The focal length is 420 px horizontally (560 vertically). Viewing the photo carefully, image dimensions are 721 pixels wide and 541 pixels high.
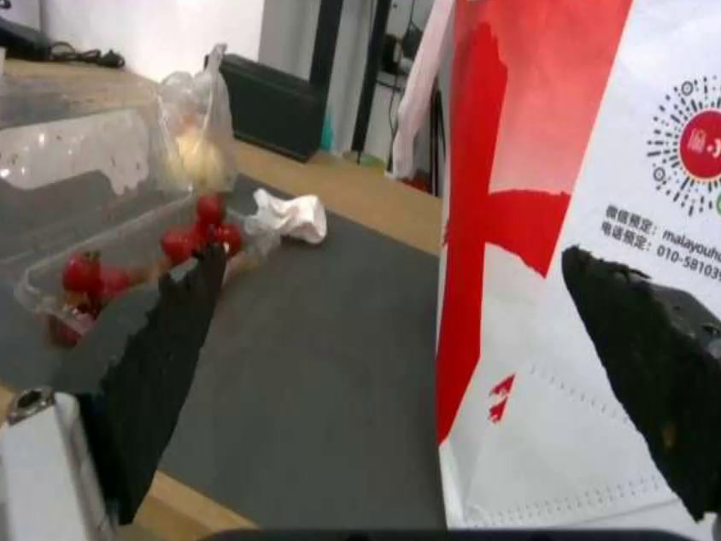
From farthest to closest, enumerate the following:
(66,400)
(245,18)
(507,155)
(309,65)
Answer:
(309,65), (245,18), (507,155), (66,400)

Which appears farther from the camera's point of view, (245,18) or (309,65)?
(309,65)

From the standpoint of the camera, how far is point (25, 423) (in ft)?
0.205

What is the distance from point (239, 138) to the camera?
29.78 inches

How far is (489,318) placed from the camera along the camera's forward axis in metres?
0.229

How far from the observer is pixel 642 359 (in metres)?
0.090

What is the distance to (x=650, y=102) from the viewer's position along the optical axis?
177mm

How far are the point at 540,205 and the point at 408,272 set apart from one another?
31.0 centimetres

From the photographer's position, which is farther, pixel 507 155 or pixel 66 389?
pixel 507 155

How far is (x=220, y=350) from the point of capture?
0.321 m

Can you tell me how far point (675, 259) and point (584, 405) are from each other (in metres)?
0.065

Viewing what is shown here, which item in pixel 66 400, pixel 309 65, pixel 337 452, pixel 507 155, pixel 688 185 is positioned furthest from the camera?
pixel 309 65

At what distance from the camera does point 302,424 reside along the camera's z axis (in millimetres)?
289

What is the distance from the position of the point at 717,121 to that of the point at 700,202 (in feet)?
0.085

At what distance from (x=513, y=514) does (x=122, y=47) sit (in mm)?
1079

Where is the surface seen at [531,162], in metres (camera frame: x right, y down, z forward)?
(0.086, -0.041, 0.207)

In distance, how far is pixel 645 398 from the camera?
0.090 metres

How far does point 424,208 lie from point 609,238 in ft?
1.778

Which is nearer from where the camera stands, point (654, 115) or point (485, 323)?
point (654, 115)

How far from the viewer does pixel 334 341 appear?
0.368 m

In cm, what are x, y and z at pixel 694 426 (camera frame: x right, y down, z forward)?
(6.3, 2.2, 7.8)

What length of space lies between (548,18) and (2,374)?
1.138ft

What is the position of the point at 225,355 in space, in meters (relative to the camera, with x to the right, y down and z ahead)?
(-0.103, 0.049, 0.319)
